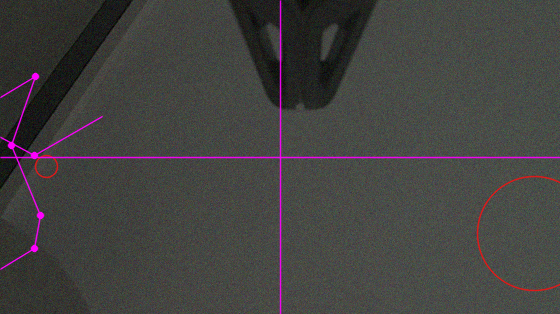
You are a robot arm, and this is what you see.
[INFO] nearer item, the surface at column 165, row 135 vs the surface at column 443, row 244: The surface at column 443, row 244
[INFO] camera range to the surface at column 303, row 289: 55.2 cm
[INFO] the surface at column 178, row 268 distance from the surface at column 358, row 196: 20.9 cm
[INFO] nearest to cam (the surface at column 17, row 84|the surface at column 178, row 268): The surface at column 178, row 268
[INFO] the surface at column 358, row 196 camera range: 58.4 cm
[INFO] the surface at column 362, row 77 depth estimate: 64.4 cm
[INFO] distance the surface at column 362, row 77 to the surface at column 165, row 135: 25.1 cm
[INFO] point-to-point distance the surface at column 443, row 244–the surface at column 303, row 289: 15.4 cm
